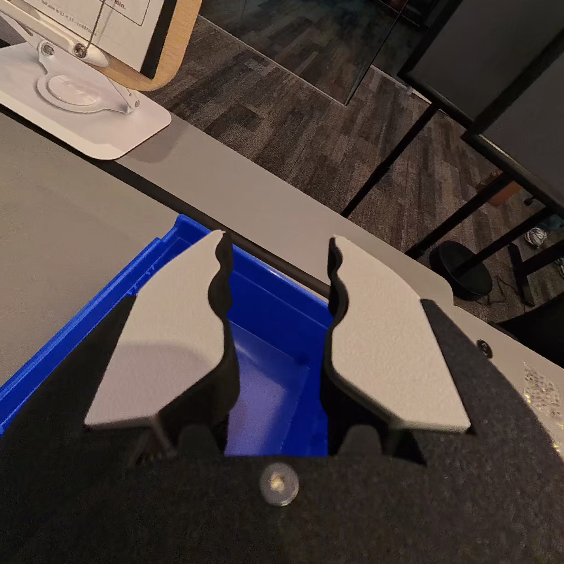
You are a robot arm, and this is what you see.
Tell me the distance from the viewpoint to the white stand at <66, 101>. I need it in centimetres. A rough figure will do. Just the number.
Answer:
41
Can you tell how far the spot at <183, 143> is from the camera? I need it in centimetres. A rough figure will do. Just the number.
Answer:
48
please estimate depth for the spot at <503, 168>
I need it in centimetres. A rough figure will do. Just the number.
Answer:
58
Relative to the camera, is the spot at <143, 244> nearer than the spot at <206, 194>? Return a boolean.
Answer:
True
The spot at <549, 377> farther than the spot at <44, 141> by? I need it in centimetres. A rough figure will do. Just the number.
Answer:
23
